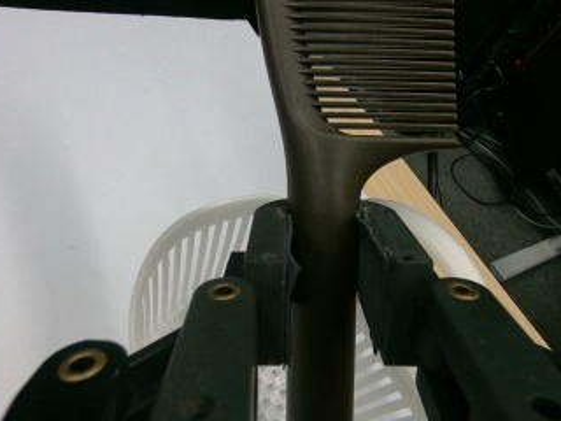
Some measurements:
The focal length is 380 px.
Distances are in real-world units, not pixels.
<question>I'd like to know the distance between point (477, 28) and point (35, 21). Answer in a sentence.</question>
<answer>The 3D distance between point (477, 28) and point (35, 21) comes to 144.8 cm.</answer>
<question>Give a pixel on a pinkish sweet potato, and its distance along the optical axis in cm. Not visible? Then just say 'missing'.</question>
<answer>missing</answer>
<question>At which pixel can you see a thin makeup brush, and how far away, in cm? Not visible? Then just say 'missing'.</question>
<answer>missing</answer>
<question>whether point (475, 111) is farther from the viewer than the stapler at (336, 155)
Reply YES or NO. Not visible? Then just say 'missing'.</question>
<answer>missing</answer>
<question>Which object has the greater depth, point (30, 320) or point (416, 160)? Answer in a sentence.</question>
<answer>Ranking point (30, 320) and point (416, 160) by depth, the farther comes out as point (416, 160).</answer>
<question>From this vantage point, how far off is the brown comb at (332, 211)? Answer in a sentence. Not visible? Then just say 'missing'.</question>
<answer>The brown comb at (332, 211) sits 9.1 cm from the camera.</answer>
